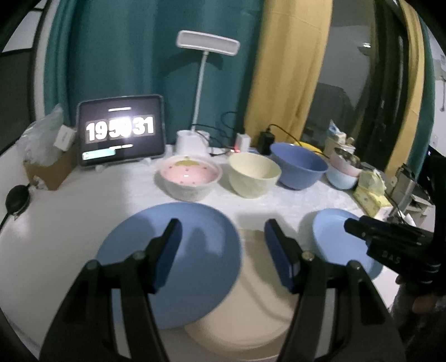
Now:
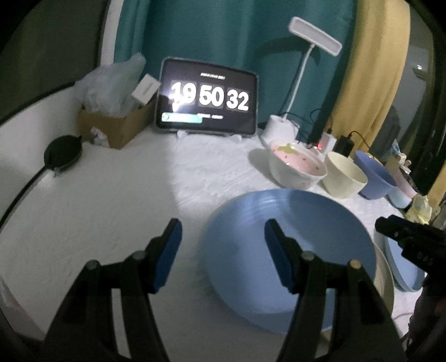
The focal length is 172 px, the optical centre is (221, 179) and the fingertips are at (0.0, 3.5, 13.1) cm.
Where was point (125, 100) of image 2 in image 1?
[51, 150]
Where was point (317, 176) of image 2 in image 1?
[203, 185]
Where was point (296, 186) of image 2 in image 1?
[187, 198]
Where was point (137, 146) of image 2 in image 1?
[68, 185]
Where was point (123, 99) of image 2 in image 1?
[49, 149]
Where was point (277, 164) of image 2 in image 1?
[163, 182]
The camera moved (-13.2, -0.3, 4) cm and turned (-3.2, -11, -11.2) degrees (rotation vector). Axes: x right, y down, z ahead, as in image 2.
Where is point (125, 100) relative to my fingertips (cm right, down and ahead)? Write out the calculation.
In image 1: (51, 150)
Lens distortion: too large to triangulate
Estimated depth: about 24.5 cm
Right of the camera: about -17.0 cm
Down from the camera: about -14.1 cm
From the fingertips = (right, down, depth) - fingertips = (-17.0, -14.1, 24.5) - (0.0, 3.5, 13.1) = (-17.0, -17.6, 11.4) cm
If I closed now, would that point be between the fingertips? no
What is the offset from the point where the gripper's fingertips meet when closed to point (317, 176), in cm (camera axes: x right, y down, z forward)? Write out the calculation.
In image 1: (203, 185)
Lens distortion: too large to triangulate
Estimated depth: about 24.6 cm
Right of the camera: about 15.5 cm
Down from the camera: about -0.5 cm
From the fingertips = (right, down, depth) - fingertips = (15.5, -0.5, 24.6) - (0.0, 3.5, 13.1) = (15.5, -4.0, 11.5) cm
If I closed now, would that point be between the fingertips? no
